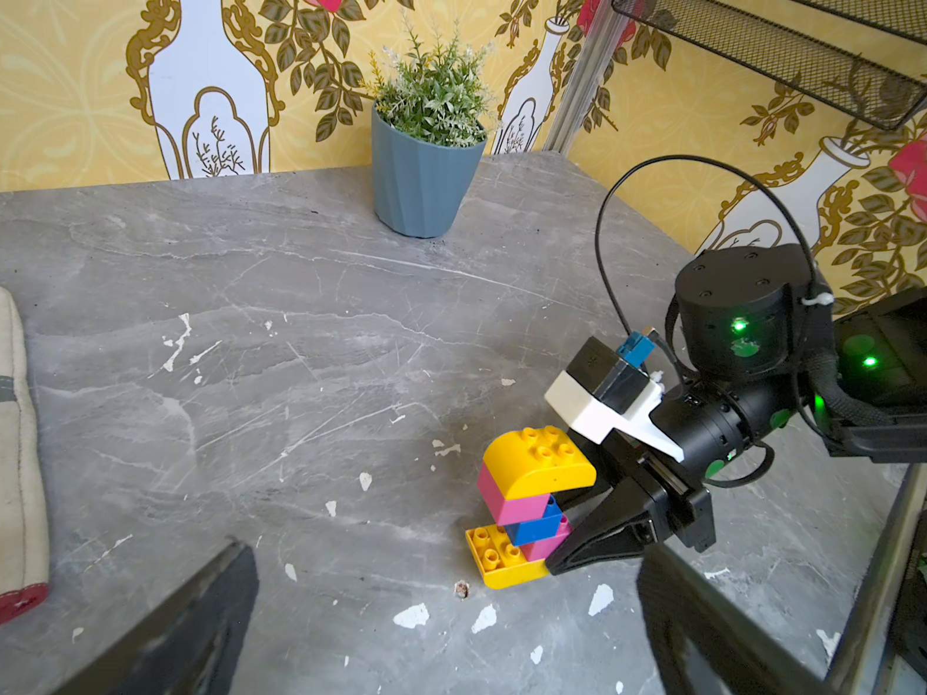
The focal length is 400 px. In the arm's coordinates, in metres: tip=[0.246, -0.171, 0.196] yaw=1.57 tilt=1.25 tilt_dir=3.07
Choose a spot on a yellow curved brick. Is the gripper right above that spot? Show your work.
Yellow curved brick: at (533, 459)
Spot straight below the gripper: (365, 675)
Error right in the picture ≈ 0.068 m
Error up in the picture ≈ 0.075 m
Picture right, in the arm's axes = (cos(yaw), sin(yaw)) = (cos(1.57), sin(1.57)) = (0.001, 1.000)
Picture up, in the arm's axes = (-sin(yaw), cos(yaw)) = (-1.000, 0.001)
Move = error right * picture right + error up * picture up = 0.068 * (0.001, 1.000) + 0.075 * (-1.000, 0.001) = (-0.075, 0.068) m
Goal = tip + move = (0.246, -0.171) + (-0.075, 0.068) = (0.171, -0.103) m
Length of the move = sqrt((-0.075)^2 + 0.068^2) = 0.101 m
Lined up (within 0.02 m)? 0.101 >= 0.02, so no
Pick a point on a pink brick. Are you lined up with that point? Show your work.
Pink brick: at (510, 510)
Spot straight below the gripper: (365, 675)
Error right in the picture ≈ 0.061 m
Error up in the picture ≈ 0.058 m
Picture right, in the arm's axes = (cos(yaw), sin(yaw)) = (cos(1.57), sin(1.57)) = (0.001, 1.000)
Picture up, in the arm's axes = (-sin(yaw), cos(yaw)) = (-1.000, 0.001)
Move = error right * picture right + error up * picture up = 0.061 * (0.001, 1.000) + 0.058 * (-1.000, 0.001) = (-0.058, 0.061) m
Goal = tip + move = (0.246, -0.171) + (-0.058, 0.061) = (0.188, -0.110) m
Length of the move = sqrt((-0.058)^2 + 0.061^2) = 0.084 m
Lined up (within 0.02 m)? 0.084 >= 0.02, so no
